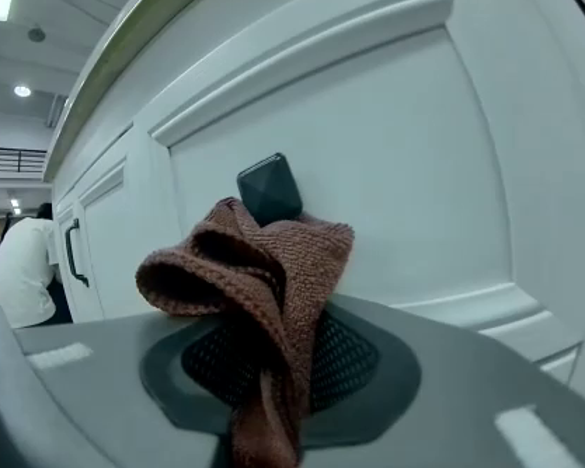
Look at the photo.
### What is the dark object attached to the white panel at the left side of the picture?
It is a cabinet handle.

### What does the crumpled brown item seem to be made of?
It seems to be made of soft, textured fabric, like terry towelling.

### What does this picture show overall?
A gripper holds a crumpled brown cloth in front of white panelled cabinets, with a person partly visible in the background.

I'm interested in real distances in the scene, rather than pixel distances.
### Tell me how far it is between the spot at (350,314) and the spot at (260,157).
9.2 centimetres.

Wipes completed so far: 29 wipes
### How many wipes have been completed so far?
29 wipes

